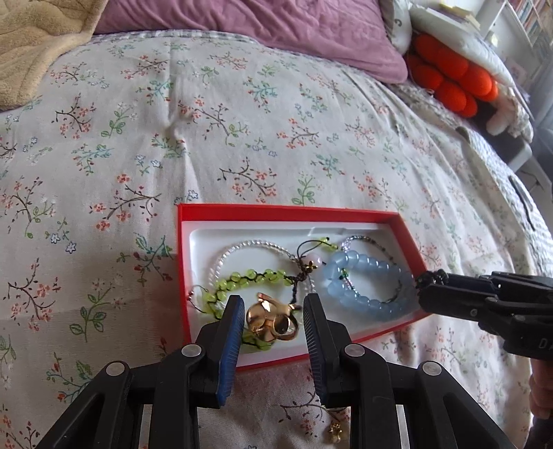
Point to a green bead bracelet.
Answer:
(241, 280)

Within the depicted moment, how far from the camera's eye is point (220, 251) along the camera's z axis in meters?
0.149

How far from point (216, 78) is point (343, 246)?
0.806 feet

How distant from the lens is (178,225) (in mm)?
128

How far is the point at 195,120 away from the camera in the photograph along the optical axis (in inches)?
9.38

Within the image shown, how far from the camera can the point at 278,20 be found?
15.71 inches

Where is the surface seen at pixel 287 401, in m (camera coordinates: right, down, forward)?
(0.007, 0.111, 0.139)

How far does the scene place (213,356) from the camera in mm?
75

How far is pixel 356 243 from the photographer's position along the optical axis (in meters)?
0.191

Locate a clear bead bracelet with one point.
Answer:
(249, 247)

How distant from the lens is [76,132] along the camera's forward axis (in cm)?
19.4

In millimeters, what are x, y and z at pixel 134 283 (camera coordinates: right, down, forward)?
(-95, 34, 147)

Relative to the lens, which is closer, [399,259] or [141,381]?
[141,381]

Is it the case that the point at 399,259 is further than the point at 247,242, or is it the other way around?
the point at 399,259

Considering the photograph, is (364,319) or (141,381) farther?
(364,319)

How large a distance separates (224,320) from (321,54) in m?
0.605

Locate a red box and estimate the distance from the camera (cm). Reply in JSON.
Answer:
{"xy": [241, 210], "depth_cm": 15.3}

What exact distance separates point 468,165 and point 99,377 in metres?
0.612

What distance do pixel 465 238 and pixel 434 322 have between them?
0.601 feet

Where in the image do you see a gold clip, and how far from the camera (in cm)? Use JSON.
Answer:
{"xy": [271, 319], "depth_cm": 11.3}

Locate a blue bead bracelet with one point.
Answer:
(363, 276)

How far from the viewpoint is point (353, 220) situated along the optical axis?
193 millimetres
